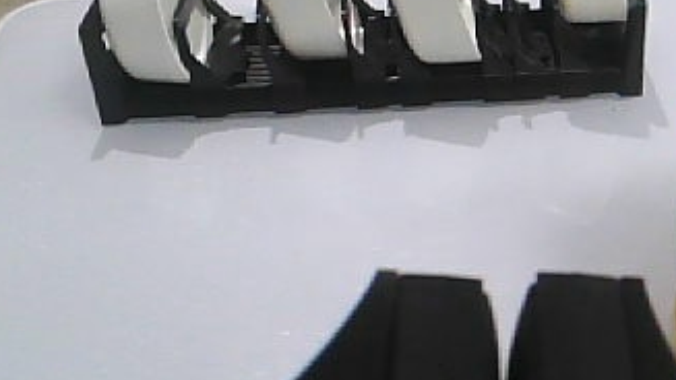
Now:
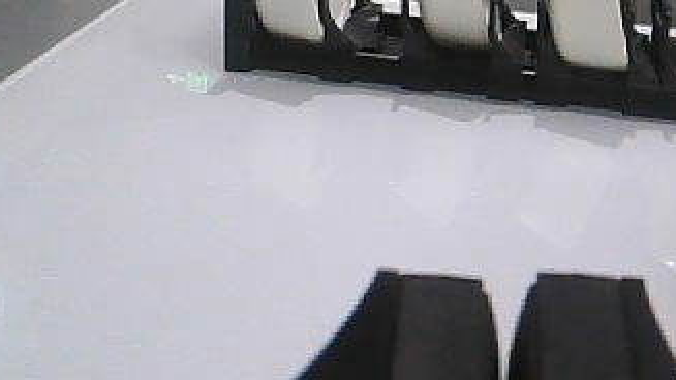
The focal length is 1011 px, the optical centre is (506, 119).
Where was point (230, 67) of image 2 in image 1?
[106, 120]
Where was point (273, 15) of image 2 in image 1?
[136, 65]
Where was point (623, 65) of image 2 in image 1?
[476, 57]
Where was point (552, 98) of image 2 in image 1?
[418, 97]
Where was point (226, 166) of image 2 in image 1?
[125, 249]
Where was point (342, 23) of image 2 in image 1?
[205, 55]
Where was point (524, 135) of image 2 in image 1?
[396, 146]
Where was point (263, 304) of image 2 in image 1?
out of view
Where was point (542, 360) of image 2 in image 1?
on the gripper
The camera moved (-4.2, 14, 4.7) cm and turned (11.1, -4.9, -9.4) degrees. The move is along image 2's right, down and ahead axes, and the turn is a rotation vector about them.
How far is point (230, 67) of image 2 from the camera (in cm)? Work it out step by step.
In image 1: (106, 120)
Lens distortion: small
Corrected for the turn = (106, 120) rotated by (-11.1, 4.9, 9.4) degrees = (188, 257)
Shift in y = 257 - 67 = 190 px
Pixels from centre = 257 - 119 = 138 px
Depth = (focal length * move down - pixels from centre * move ahead) / shift = (1011 * 14 - 138 * 4.7) / 190 = (14154 - 648.6) / 190 = 13505.4 / 190 = 71.1 cm
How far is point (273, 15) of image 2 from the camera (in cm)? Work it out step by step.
In image 1: (136, 65)
Lens distortion: small
Corrected for the turn = (136, 65) rotated by (-11.1, 4.9, 9.4) degrees = (228, 208)
Shift in y = 208 - 15 = 193 px
Pixels from centre = 208 - 119 = 89 px
Depth = (focal length * move down - pixels from centre * move ahead) / shift = (1011 * 14 - 89 * 4.7) / 193 = (14154 - 418.3) / 193 = 13735.7 / 193 = 71.2 cm
